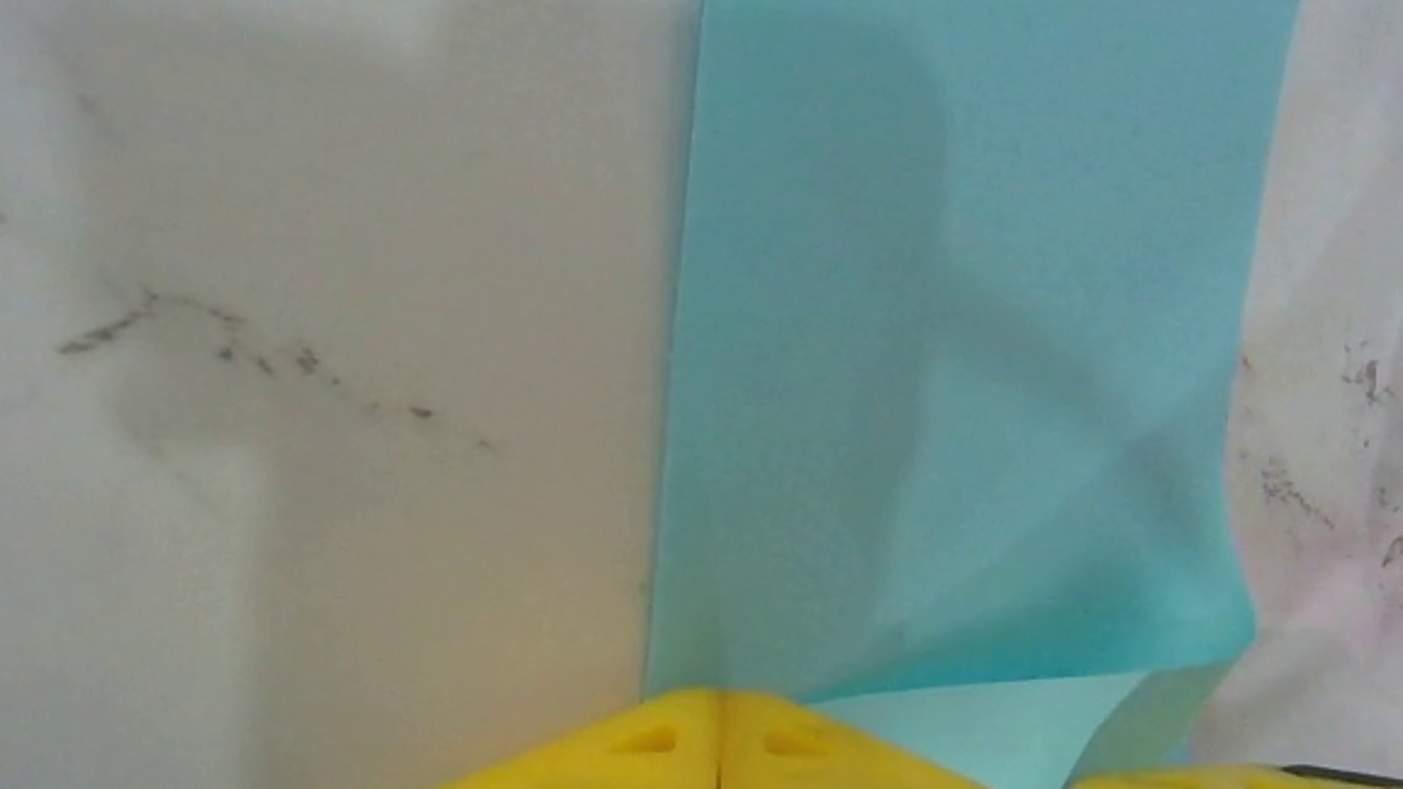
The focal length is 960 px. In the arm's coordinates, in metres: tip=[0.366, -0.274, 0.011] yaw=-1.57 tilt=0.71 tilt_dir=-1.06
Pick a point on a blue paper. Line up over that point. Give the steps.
Blue paper: at (987, 103)
Going straight down, the gripper lands at: (720, 743)
Gap right in the image ≈ 0.033 m
Gap up in the image ≈ 0.064 m
Image right, in the arm's axes = (cos(yaw), sin(yaw)) = (cos(-1.57), sin(-1.57)) = (0.001, -1.000)
Image up, in the arm's axes = (-sin(yaw), cos(yaw)) = (1.000, 0.001)
Move = gap right × image right + gap up × image up = 0.033 × (0.001, -1.000) + 0.064 × (1.000, 0.001) = (0.064, -0.033) m
Goal = tip + move = (0.366, -0.274) + (0.064, -0.033) = (0.430, -0.307) m
Length of the move = √(0.064² + (-0.033)²) = 0.072 m
Lined up before moving (within 0.02 m)? 0.072 ≥ 0.02, so no
